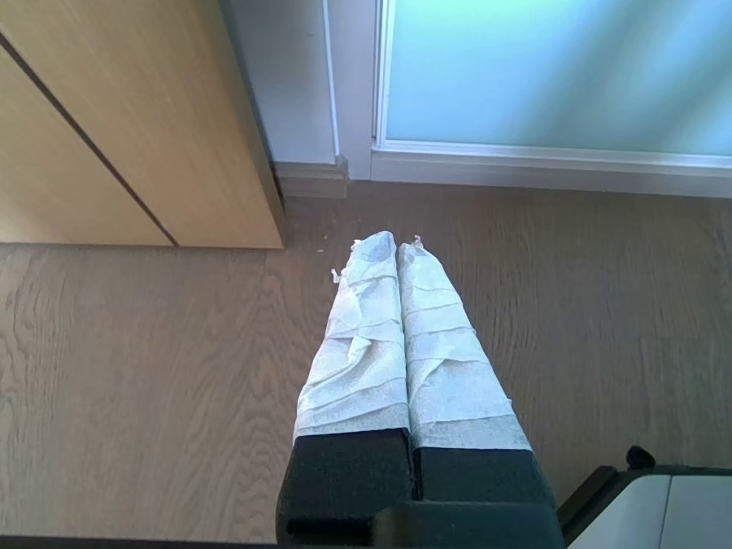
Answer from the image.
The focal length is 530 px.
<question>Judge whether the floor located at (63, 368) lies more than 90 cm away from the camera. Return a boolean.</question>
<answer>False</answer>
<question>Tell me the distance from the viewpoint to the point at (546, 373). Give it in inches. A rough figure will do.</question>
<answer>29 in.</answer>
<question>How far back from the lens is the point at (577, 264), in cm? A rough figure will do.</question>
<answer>79 cm.</answer>
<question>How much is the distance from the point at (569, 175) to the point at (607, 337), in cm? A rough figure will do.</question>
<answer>24 cm.</answer>
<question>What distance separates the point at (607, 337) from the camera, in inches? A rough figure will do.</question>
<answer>30 in.</answer>
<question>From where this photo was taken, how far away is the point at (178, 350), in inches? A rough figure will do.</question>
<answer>28 in.</answer>
